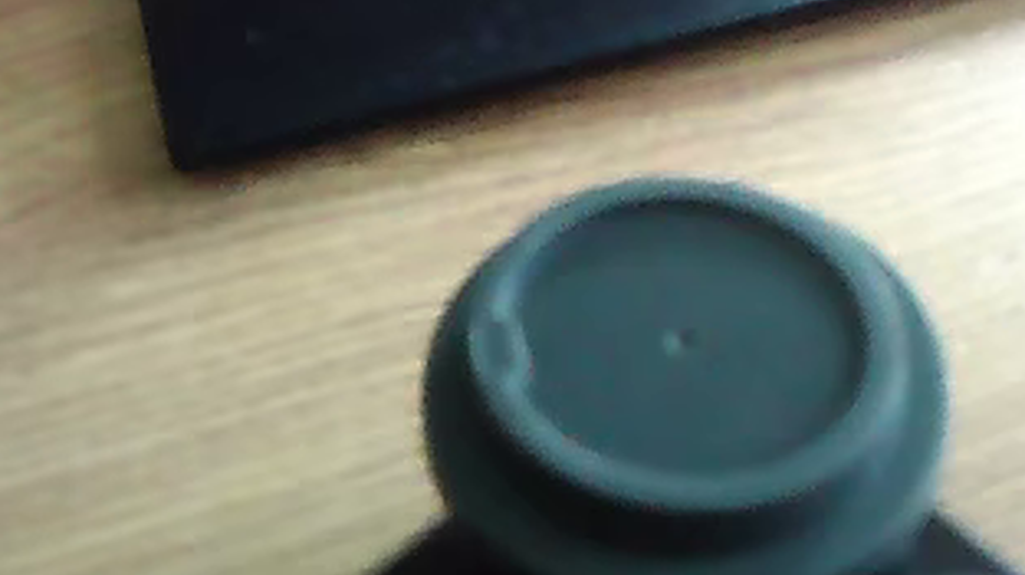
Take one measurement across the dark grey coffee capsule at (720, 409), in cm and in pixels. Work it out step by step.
Actual size ≈ 3.2 cm
Opposite edges: (508, 561), (898, 283)
Apparent size = sqrt((898 - 508)^2 + (561 - 283)^2) = 479 px
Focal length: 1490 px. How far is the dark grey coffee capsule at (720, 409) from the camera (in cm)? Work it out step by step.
Depth = focal length * actual size / apparent size = 1490 * 3.2 / 479 = 10.0 cm
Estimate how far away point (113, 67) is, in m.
0.190
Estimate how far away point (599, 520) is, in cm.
9.0
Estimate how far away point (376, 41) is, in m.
0.181
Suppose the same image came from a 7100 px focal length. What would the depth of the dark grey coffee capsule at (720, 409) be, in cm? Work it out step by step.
Depth = focal length * actual size / apparent size = 7100 * 3.2 / 479 = 47.4 cm
